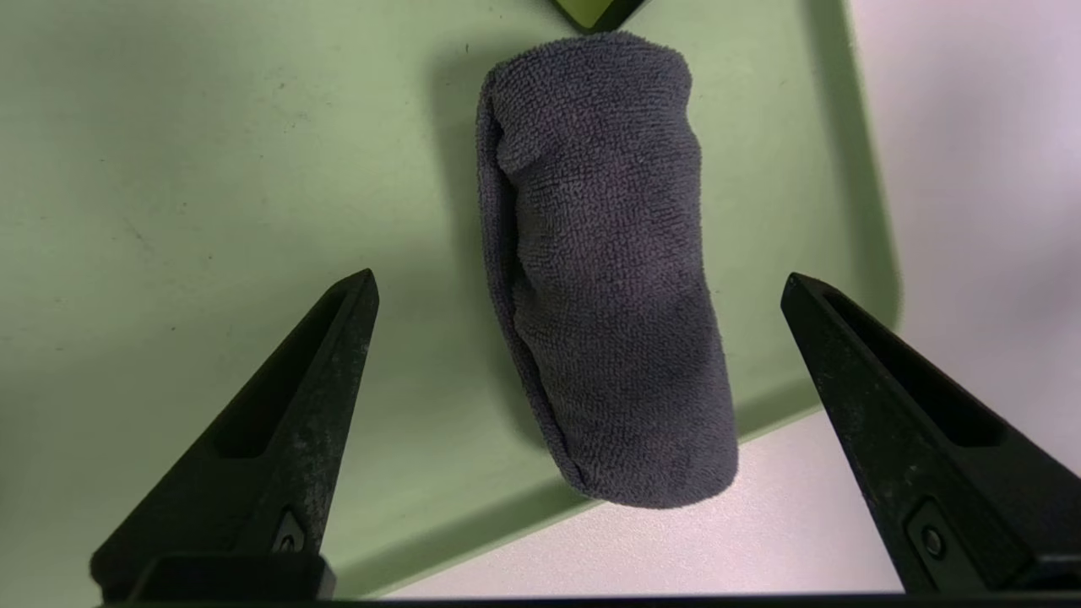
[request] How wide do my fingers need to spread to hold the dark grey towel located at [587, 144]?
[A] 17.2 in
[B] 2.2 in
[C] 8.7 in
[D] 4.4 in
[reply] [B] 2.2 in
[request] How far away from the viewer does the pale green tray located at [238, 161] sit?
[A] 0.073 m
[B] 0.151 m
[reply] [B] 0.151 m
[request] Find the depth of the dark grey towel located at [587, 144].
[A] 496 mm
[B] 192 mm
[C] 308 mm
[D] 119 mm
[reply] [D] 119 mm
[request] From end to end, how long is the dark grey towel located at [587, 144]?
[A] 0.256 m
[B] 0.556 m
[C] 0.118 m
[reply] [C] 0.118 m
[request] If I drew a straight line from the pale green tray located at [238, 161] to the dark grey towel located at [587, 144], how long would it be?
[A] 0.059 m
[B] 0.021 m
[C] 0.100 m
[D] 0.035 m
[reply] [C] 0.100 m
